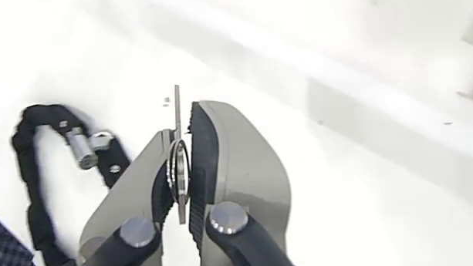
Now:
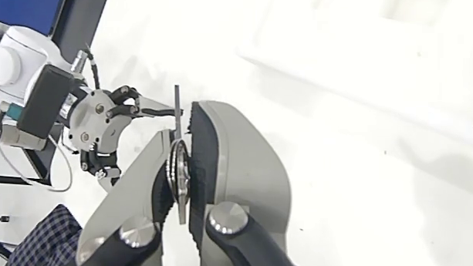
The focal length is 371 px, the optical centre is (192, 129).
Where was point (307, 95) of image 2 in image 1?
[220, 40]
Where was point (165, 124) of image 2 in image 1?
[41, 70]
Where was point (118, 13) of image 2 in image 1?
out of view
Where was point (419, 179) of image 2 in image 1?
[360, 156]
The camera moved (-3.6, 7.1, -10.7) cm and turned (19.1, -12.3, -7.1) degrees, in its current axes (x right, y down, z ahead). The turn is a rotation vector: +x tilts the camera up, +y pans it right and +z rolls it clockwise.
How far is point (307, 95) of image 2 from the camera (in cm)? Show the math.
Match in image 1: (220, 40)
Lens distortion: small
Corrected for the turn = (220, 40) rotated by (-19.1, 12.3, 7.1) degrees = (305, 174)
Shift in y = 174 − 95 = 79 px
Pixels from centre = 174 − 129 = 45 px
Depth = (focal length × move down − pixels from centre × move ahead) / shift = (371 × 7.1 − 45 × (-10.7)) / 79 = (2634.1 − (-481.5)) / 79 = 3115.6 / 79 = 39.4 cm
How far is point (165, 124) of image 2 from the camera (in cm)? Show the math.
Match in image 1: (41, 70)
Lens distortion: small
Corrected for the turn = (41, 70) rotated by (-19.1, 12.3, 7.1) degrees = (129, 182)
Shift in y = 182 − 124 = 58 px
Pixels from centre = 182 − 129 = 53 px
Depth = (focal length × move down − pixels from centre × move ahead) / shift = (371 × 7.1 − 53 × (-10.7)) / 58 = (2634.1 − (-567.1)) / 58 = 3201.2 / 58 = 55.2 cm
